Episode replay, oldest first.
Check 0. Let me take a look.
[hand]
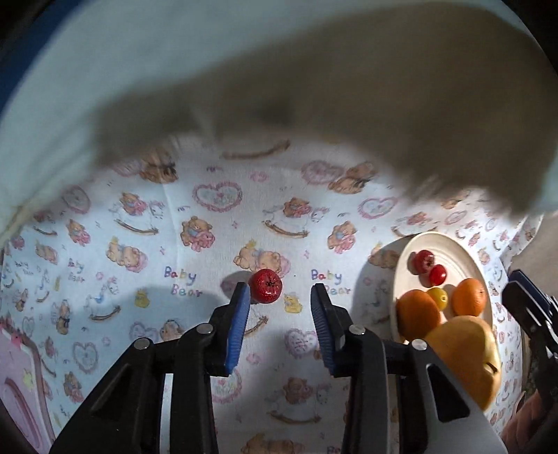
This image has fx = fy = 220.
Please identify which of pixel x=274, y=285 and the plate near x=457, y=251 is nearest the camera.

pixel x=274, y=285

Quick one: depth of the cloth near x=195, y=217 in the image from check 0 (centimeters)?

roughly 16.1 centimeters

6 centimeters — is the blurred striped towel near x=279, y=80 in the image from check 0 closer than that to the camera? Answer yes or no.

no

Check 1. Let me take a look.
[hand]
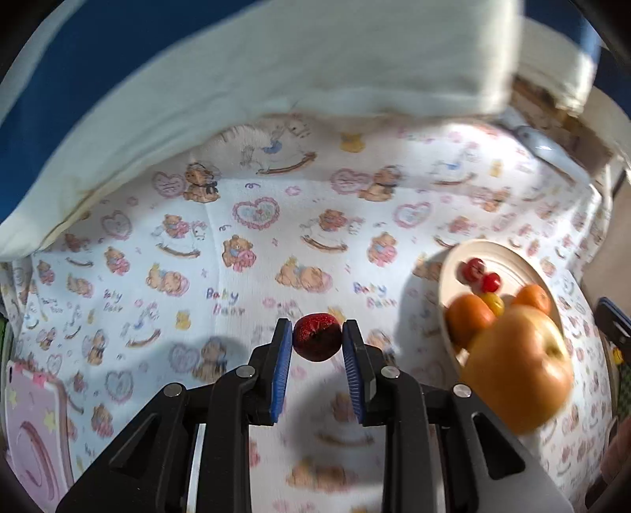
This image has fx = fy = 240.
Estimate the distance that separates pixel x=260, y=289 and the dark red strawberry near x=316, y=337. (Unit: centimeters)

roughly 9.6 centimeters

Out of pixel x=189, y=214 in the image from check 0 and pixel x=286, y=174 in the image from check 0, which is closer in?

pixel x=286, y=174 in the image from check 0

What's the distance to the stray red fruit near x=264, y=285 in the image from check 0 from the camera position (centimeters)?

roughly 15.6 centimeters

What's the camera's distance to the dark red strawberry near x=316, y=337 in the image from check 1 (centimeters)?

roughly 12.4 centimeters

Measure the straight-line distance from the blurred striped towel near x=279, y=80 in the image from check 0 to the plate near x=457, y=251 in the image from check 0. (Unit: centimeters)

roughly 28.4 centimeters

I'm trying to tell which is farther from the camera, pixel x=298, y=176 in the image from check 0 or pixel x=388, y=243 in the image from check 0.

pixel x=388, y=243 in the image from check 0

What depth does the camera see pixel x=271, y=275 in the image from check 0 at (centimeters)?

roughly 16.3 centimeters

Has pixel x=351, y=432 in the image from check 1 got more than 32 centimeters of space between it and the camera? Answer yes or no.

no

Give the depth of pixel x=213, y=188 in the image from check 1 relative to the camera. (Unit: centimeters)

roughly 15.6 centimeters

